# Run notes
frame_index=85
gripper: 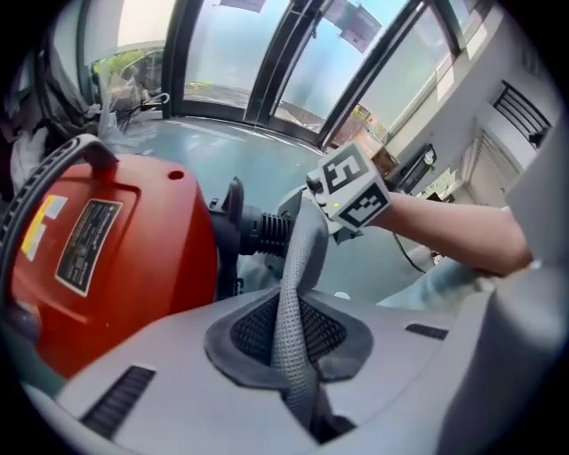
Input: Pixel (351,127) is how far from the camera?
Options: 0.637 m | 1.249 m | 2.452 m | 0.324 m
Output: 1.249 m
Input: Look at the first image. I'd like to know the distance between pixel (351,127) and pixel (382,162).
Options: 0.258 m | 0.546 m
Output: 0.546 m
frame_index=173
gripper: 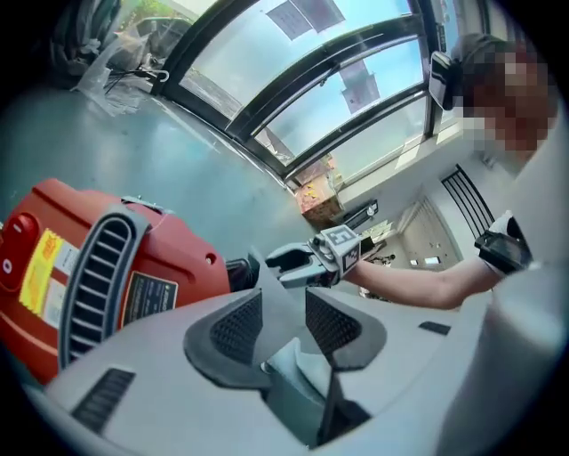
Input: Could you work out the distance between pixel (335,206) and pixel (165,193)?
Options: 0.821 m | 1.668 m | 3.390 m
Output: 1.668 m
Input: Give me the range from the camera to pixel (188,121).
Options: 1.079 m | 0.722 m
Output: 0.722 m
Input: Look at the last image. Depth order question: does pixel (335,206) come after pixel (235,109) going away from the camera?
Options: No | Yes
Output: Yes
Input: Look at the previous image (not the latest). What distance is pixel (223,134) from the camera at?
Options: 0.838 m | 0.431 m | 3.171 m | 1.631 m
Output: 0.838 m
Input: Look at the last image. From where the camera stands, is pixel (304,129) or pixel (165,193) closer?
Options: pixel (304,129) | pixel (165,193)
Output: pixel (165,193)
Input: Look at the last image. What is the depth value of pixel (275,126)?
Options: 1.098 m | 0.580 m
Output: 1.098 m
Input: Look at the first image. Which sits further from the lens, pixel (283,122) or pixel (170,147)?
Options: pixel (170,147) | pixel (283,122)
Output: pixel (283,122)
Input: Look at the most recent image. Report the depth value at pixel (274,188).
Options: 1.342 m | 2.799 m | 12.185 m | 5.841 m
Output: 1.342 m
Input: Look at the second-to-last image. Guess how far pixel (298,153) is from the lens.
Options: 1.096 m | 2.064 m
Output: 1.096 m
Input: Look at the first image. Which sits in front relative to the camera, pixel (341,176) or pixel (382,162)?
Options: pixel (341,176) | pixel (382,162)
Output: pixel (341,176)
